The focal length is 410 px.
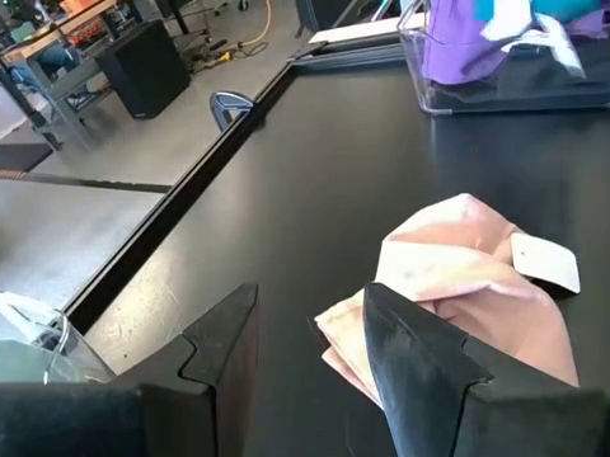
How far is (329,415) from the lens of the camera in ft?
0.94

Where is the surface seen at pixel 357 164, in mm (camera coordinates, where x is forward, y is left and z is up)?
(497, -62, 76)

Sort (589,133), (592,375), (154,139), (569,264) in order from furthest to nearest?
1. (154,139)
2. (589,133)
3. (569,264)
4. (592,375)

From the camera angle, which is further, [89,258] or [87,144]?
[87,144]

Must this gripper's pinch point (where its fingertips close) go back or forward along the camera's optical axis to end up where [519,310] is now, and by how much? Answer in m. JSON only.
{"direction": "forward", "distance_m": 0.153}

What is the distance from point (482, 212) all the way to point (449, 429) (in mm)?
287

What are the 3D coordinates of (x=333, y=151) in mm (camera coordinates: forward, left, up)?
(535, -36, 99)

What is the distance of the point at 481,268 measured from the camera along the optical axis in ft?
0.90

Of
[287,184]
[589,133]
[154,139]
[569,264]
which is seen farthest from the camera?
[154,139]

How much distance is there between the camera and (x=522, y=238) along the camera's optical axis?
311mm

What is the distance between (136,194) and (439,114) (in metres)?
2.61

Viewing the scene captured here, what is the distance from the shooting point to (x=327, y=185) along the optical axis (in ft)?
1.59

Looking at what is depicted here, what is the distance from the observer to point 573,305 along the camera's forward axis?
294 mm

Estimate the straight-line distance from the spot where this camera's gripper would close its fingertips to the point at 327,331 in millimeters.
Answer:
221

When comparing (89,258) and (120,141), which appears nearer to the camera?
(89,258)

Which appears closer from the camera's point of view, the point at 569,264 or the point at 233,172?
the point at 569,264

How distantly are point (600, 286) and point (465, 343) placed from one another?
288 millimetres

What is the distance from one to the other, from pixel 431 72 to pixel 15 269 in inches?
114.52

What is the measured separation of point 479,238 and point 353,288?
0.358ft

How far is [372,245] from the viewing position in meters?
0.39

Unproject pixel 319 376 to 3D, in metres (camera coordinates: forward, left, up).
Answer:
(0.311, -0.011, -0.112)

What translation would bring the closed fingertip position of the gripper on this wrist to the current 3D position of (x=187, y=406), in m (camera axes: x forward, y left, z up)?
(-0.062, 0.017, -0.001)

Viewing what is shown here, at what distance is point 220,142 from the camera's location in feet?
2.04

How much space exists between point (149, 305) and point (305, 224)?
0.19 metres

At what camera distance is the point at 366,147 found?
1.703 ft

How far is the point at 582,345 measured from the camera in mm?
273

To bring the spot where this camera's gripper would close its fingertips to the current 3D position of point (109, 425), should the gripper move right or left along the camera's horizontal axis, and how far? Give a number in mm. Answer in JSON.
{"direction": "left", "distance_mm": 20}
